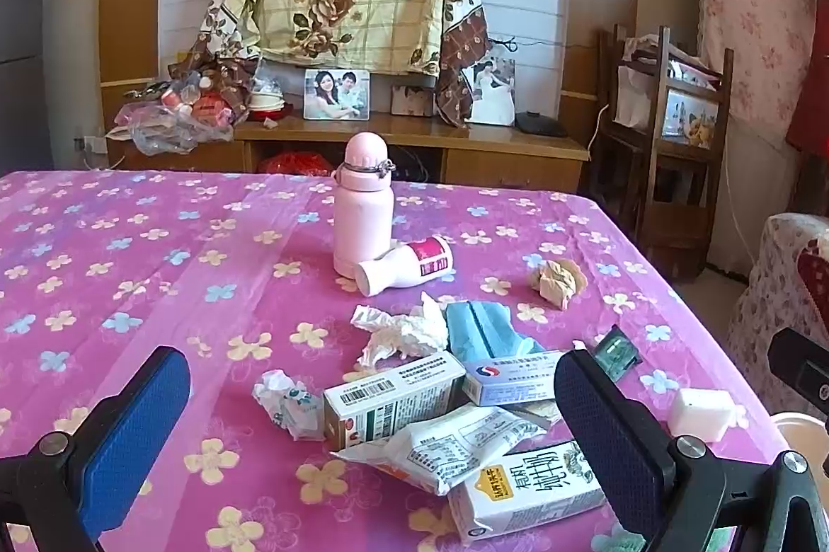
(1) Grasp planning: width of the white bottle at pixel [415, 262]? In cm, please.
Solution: 5 centimeters
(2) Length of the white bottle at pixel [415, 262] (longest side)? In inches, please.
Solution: 5 inches
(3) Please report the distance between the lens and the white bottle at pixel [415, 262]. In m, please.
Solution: 0.49 meters
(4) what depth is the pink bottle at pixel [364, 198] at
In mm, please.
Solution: 477 millimeters
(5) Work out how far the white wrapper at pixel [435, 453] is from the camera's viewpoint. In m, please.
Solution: 0.23 meters
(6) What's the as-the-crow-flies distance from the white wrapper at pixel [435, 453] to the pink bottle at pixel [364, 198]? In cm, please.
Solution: 30 centimeters
